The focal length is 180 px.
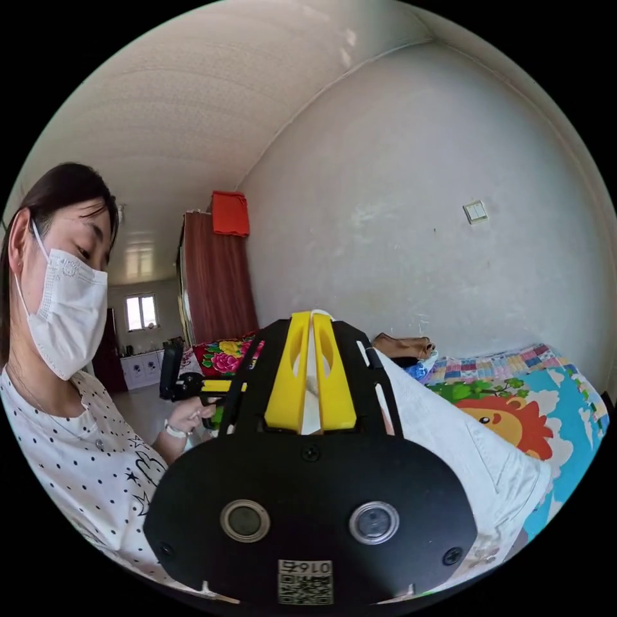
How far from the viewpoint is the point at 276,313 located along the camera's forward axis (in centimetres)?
221.9

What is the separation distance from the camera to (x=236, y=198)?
230.7cm

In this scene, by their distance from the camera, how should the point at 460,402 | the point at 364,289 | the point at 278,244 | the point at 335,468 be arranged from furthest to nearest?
1. the point at 278,244
2. the point at 364,289
3. the point at 460,402
4. the point at 335,468

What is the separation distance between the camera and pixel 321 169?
4.795 ft

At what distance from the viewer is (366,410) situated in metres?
0.06

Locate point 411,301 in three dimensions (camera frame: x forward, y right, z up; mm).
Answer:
(1181, 714, 90)

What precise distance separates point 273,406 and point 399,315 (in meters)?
1.37

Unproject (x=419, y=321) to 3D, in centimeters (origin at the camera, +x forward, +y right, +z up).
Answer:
(115.6, 77.0, -5.2)

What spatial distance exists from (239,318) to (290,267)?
0.97 m

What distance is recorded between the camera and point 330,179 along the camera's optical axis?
1421mm

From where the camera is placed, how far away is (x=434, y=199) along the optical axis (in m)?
0.93

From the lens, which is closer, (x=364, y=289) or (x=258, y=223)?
(x=364, y=289)

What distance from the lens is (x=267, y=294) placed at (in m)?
2.30

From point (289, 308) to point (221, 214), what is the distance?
1.66 m

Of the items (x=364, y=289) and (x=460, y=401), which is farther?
(x=364, y=289)

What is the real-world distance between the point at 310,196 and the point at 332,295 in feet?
3.38

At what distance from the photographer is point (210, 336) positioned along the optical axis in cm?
194.8

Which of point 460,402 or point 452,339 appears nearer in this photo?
point 460,402

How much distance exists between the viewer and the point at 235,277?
7.590ft

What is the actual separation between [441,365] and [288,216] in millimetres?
2011

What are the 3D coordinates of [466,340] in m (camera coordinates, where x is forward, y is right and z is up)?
(0.935, 1.038, -0.173)

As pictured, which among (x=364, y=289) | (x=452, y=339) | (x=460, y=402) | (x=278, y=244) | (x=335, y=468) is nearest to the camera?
(x=335, y=468)

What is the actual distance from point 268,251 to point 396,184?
1.62 m
